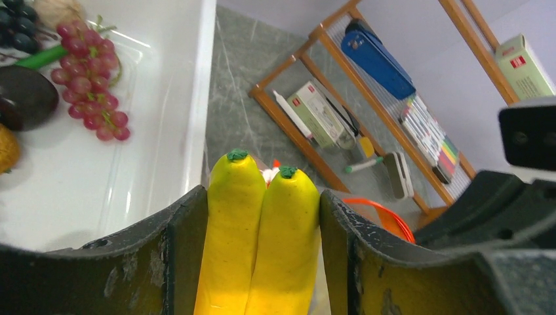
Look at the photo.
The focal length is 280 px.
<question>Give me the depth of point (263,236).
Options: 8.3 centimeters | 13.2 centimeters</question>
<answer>13.2 centimeters</answer>
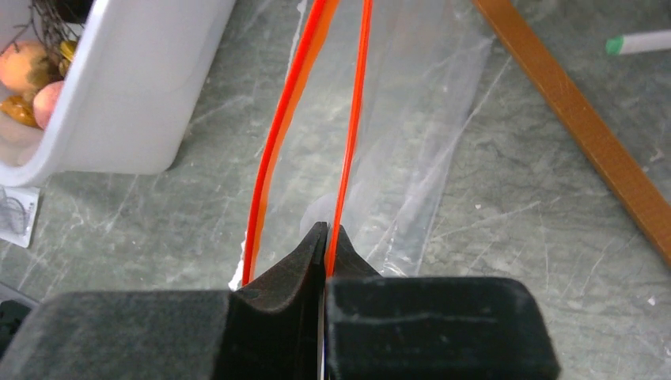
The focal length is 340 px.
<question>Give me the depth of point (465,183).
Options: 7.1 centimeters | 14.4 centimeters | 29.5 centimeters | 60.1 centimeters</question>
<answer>29.5 centimeters</answer>
